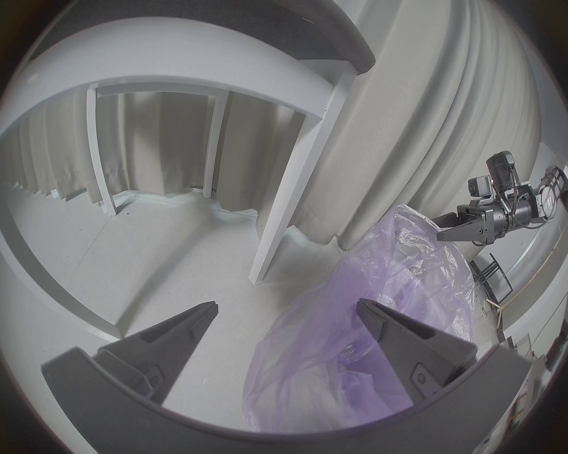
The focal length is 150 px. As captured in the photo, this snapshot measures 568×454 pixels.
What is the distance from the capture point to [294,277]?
1.383ft

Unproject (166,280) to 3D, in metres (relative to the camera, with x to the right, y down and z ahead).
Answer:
(-0.267, 0.121, 0.283)

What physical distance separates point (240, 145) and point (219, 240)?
26.6cm

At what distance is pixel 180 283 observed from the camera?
29.2 cm

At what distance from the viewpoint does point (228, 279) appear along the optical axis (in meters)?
0.343

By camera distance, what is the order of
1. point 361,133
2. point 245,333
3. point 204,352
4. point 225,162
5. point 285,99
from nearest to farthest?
1. point 285,99
2. point 204,352
3. point 245,333
4. point 361,133
5. point 225,162

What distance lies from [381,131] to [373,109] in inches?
2.22

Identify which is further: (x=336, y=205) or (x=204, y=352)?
(x=336, y=205)

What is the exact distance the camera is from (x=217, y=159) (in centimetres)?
43.3

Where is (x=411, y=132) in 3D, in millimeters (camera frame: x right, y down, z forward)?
(348, -262, 300)

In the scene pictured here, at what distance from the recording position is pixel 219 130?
369mm

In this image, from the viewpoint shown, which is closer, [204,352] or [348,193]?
[204,352]

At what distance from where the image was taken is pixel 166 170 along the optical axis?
0.384 meters

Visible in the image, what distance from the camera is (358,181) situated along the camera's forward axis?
0.387 metres

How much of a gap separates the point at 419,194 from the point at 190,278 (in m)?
0.669

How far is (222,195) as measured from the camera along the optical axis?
0.462m

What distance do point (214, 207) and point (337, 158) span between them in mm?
424

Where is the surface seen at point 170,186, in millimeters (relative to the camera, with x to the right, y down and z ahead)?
(-374, -135, 423)

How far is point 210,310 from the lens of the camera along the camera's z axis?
0.264 feet

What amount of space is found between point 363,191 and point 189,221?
20.54 inches

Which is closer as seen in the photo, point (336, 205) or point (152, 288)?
point (152, 288)

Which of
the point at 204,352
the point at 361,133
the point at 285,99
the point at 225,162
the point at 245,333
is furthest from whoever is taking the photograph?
the point at 225,162

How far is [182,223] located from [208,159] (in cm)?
21.2
